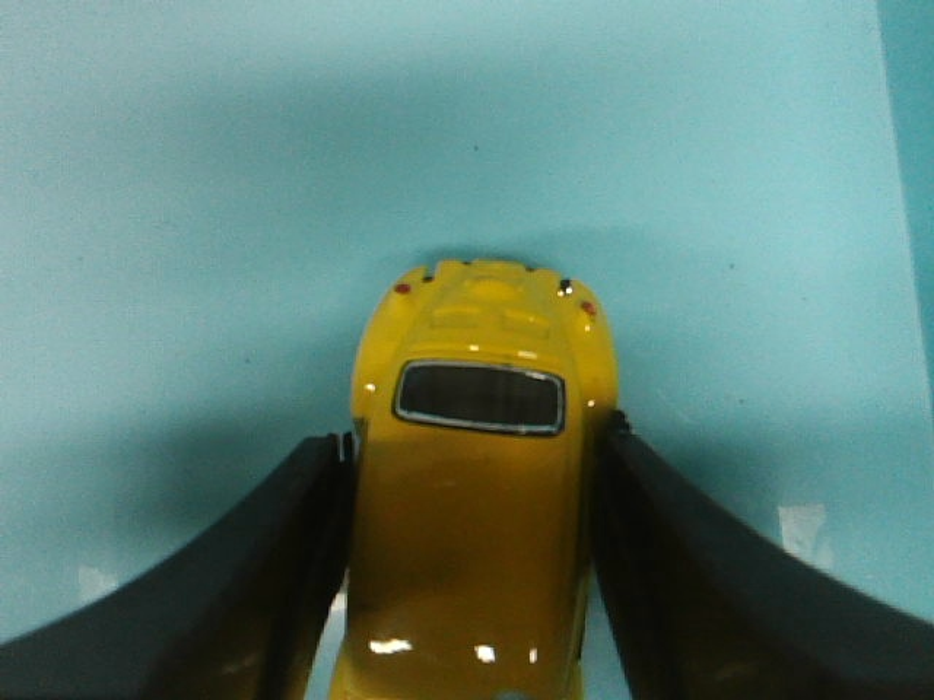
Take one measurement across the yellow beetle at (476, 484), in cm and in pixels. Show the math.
Real size: about 3.7 cm
Endpoints: (360, 476), (587, 492)
Apparent size = sqrt((587 - 360)^2 + (492 - 476)^2) = 228 px
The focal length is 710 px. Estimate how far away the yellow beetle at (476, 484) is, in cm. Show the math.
Depth = focal length * real size / apparent size = 710 * 3.7 / 228 = 11.5 cm
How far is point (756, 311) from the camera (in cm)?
16.3
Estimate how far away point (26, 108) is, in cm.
16.3
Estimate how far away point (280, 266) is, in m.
0.16
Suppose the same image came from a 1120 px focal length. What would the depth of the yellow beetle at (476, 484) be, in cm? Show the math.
Depth = focal length * real size / apparent size = 1120 * 3.7 / 228 = 18.2 cm
